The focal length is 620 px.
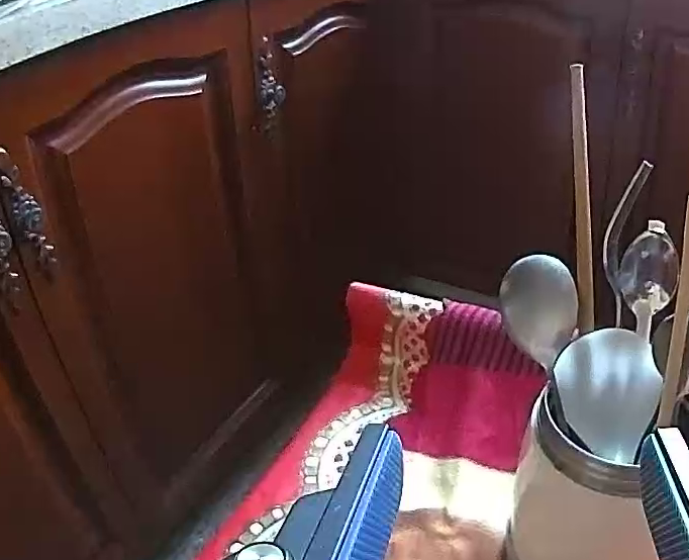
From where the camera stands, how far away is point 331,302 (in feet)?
3.824

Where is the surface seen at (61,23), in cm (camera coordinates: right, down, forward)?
(-30.2, -25.0, 54.9)

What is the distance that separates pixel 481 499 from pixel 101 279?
52.9cm

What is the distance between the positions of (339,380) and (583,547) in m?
0.265

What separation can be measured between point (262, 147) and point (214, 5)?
229 millimetres

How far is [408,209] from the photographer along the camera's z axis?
128.4 cm

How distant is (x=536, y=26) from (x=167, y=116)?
609 millimetres

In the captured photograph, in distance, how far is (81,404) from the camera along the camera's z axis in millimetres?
718

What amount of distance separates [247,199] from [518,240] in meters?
0.554

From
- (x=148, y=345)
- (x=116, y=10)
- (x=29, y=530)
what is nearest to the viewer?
(x=116, y=10)

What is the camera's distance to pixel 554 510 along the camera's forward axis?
0.844ft

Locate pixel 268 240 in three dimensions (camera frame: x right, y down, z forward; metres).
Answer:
(-0.120, -0.061, 0.965)

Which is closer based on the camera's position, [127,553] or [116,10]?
[116,10]

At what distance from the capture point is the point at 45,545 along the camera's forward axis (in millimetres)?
684

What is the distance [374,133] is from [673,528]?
1.092 meters

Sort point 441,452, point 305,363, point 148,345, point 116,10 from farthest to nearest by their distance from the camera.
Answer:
point 305,363 → point 148,345 → point 116,10 → point 441,452

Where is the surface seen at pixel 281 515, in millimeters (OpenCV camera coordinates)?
(-47, 149, 384)

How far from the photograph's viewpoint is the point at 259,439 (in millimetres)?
1053

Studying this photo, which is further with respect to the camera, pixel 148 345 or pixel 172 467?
pixel 172 467

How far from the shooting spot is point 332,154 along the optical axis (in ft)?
3.419

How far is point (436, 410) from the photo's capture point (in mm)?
430

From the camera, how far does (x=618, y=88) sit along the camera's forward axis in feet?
2.980

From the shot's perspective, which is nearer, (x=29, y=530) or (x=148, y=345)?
(x=29, y=530)
